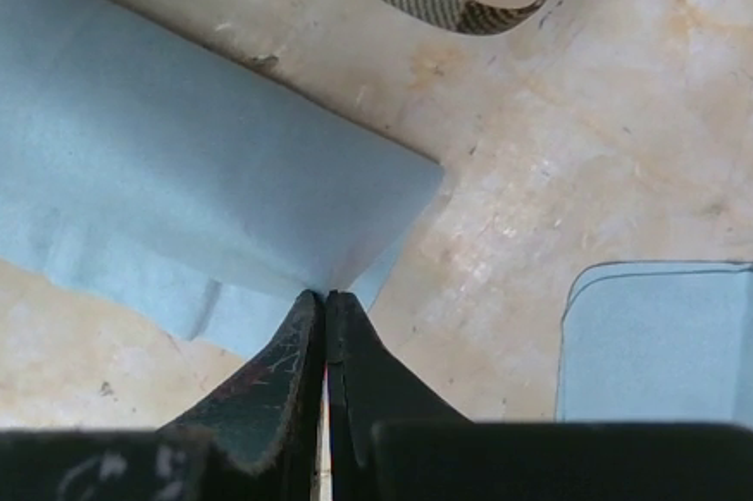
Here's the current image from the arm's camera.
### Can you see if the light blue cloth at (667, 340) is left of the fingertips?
no

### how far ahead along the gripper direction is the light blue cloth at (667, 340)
1.0 centimetres

